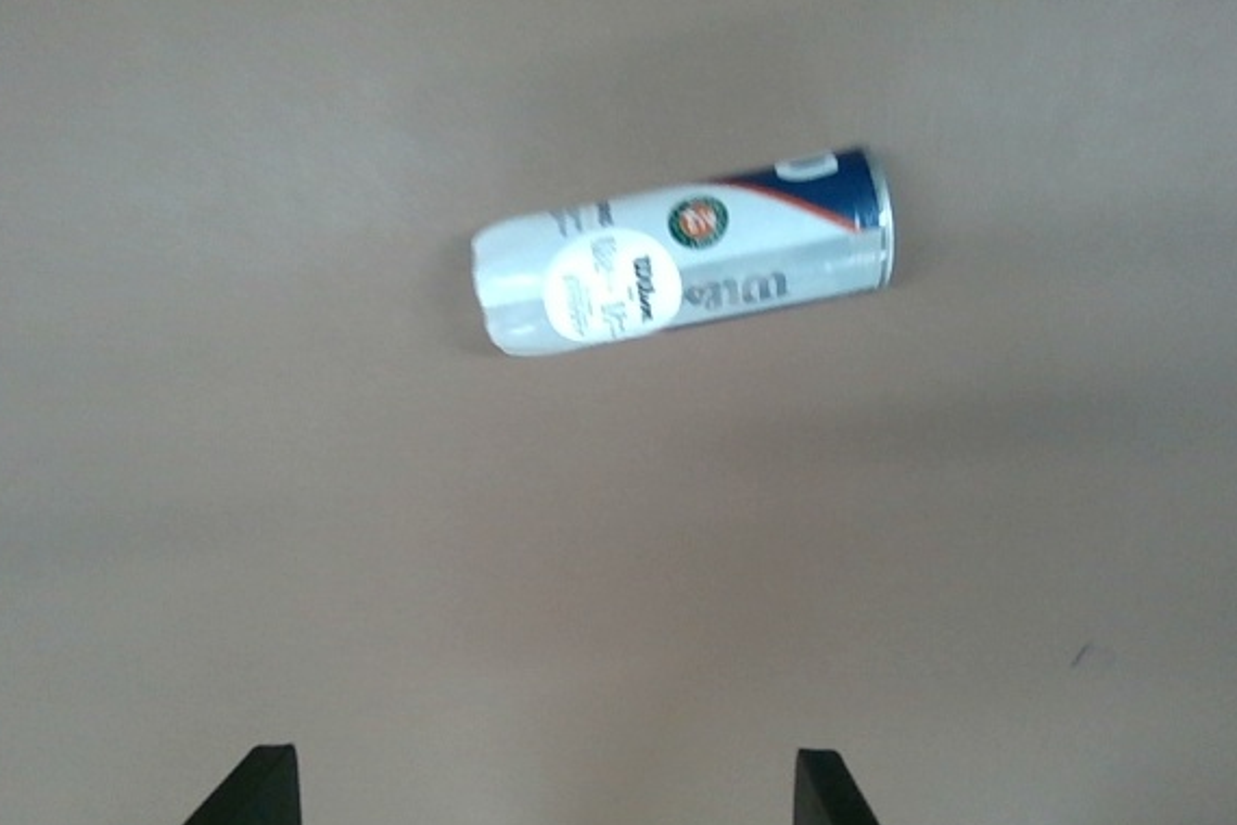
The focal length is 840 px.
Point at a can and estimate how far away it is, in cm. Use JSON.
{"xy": [782, 233], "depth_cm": 41.5}
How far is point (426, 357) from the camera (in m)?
0.517
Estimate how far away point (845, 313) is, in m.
0.499
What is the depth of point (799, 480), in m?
0.533
